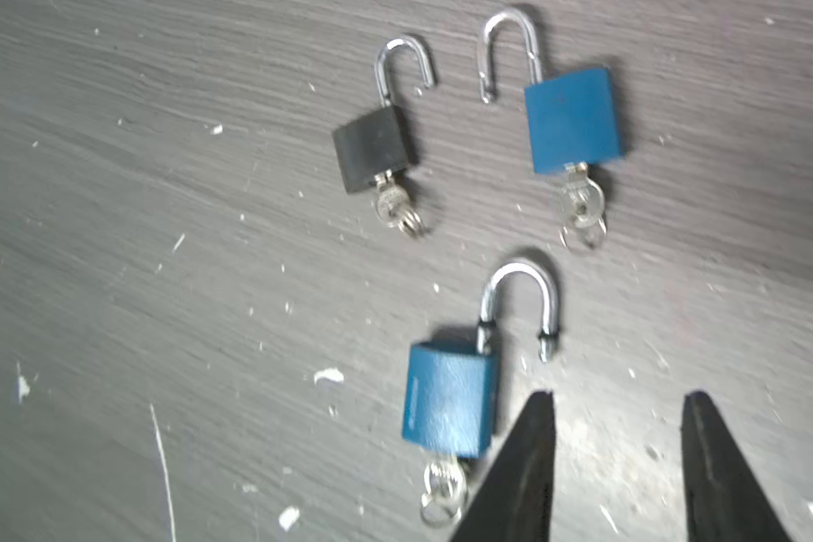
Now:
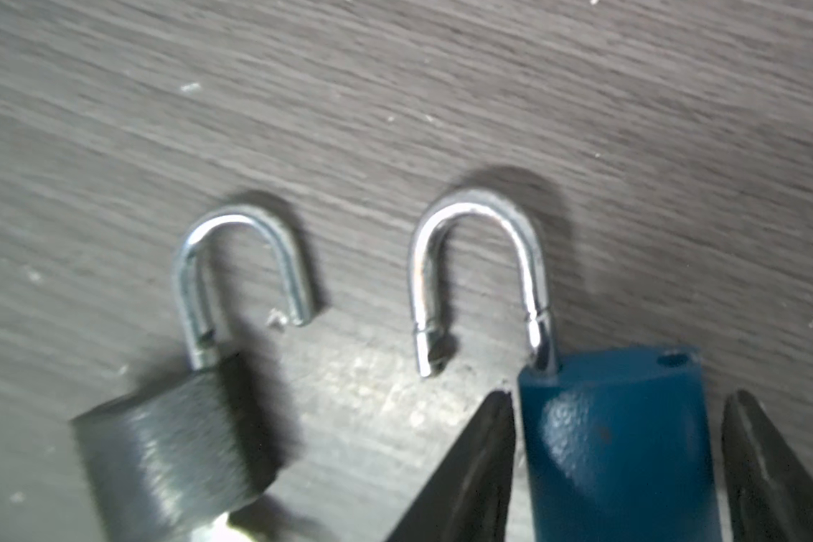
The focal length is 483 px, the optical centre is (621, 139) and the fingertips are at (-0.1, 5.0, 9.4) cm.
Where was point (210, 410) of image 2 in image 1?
[388, 124]
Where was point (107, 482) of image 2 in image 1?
[344, 159]
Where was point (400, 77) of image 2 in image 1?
out of view
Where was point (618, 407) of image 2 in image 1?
[570, 87]
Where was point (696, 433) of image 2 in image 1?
[609, 97]
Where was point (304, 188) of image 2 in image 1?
[430, 28]
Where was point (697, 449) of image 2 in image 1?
[603, 103]
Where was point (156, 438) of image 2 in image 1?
[365, 136]
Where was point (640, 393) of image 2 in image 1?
[580, 80]
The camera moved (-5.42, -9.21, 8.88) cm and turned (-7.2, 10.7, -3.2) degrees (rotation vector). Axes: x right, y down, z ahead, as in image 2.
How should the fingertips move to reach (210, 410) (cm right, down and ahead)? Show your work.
Same point in image 1: (388, 124)
Lens distortion: small
Without the rotation = (388, 124) rotated by (7.2, -10.7, 3.2) degrees = (263, 39)
Shift in y = 39 - 410 = -371 px
Pixels from centre = 39 - 139 = -100 px
Depth = (focal length · move down - pixels from centre · move ahead) / shift = (483 · (-9.21) - (-100) · 8.88) / (-371) = (-4448.43 - (-888)) / (-371) = -3560.43 / (-371) = 9.6 cm
Right of the camera ≈ -8.2 cm
Down from the camera ≈ 5.1 cm
Offset = (right, down, depth) - fingertips = (-8.2, 5.1, 9.6) - (-0.1, 5.0, 9.4) = (-8.1, 0.1, 0.2) cm
If I closed now, would that point be between the fingertips? no
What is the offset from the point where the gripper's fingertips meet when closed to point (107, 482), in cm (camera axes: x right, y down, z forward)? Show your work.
Same point in image 1: (344, 159)
Lens distortion: small
Without the rotation = (344, 159) rotated by (7.2, -10.7, 3.2) degrees = (207, 76)
Shift in y = 76 - 482 = -406 px
Pixels from centre = 76 - 139 = -63 px
Depth = (focal length · move down - pixels from centre · move ahead) / shift = (483 · (-9.21) - (-63) · 8.88) / (-406) = (-4448.43 - (-559.44)) / (-406) = -3888.99 / (-406) = 9.6 cm
Right of the camera ≈ -10.2 cm
Down from the camera ≈ 6.4 cm
Offset = (right, down, depth) - fingertips = (-10.2, 6.4, 9.6) - (-0.1, 5.0, 9.4) = (-10.1, 1.4, 0.2) cm
If I closed now, would that point be between the fingertips? no
